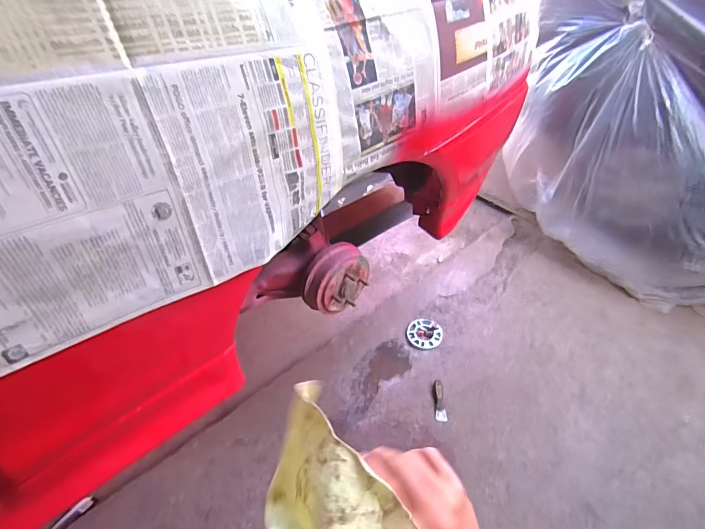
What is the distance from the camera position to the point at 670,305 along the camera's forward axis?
6.305 ft

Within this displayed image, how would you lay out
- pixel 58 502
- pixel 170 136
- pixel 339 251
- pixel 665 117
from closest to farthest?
1. pixel 170 136
2. pixel 58 502
3. pixel 339 251
4. pixel 665 117

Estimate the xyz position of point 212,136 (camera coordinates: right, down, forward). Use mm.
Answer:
(-190, -177, 572)

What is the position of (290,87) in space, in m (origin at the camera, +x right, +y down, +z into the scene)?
(-0.091, -0.270, 0.618)

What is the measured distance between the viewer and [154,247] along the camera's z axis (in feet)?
1.917

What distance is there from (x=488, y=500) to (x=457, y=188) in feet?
3.477

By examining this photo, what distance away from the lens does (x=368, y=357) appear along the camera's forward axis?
169.4cm

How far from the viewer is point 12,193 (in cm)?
46.2

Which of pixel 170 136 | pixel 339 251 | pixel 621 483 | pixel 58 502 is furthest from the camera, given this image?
pixel 621 483

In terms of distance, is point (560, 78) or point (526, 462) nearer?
point (526, 462)

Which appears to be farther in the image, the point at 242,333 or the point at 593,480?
the point at 242,333

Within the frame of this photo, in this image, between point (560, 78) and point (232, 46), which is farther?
point (560, 78)

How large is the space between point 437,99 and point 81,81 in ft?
2.108

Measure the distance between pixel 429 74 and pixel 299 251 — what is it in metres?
0.569

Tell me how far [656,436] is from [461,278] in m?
1.055

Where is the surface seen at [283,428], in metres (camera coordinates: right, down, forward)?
(-0.252, 0.614, 1.523)

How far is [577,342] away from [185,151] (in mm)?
1814

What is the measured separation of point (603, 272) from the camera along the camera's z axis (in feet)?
6.707

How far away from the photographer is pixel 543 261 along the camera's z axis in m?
2.209

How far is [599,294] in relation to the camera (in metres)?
1.949

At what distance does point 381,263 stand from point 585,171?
46.36 inches

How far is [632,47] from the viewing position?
1724mm

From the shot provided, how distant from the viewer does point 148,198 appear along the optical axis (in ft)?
1.800
